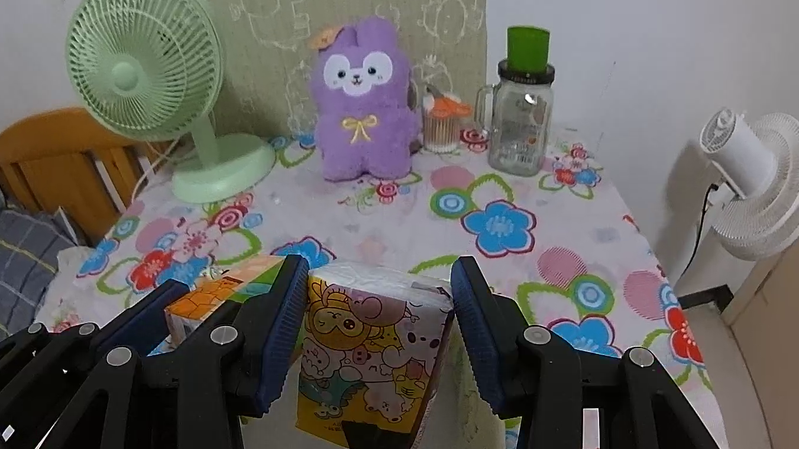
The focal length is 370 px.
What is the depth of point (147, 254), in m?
0.39
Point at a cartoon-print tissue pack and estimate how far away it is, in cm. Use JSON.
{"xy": [377, 327], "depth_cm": 10.8}
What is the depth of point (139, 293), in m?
0.33
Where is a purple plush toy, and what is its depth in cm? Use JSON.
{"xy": [368, 127], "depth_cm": 45.1}
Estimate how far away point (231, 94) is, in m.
0.58
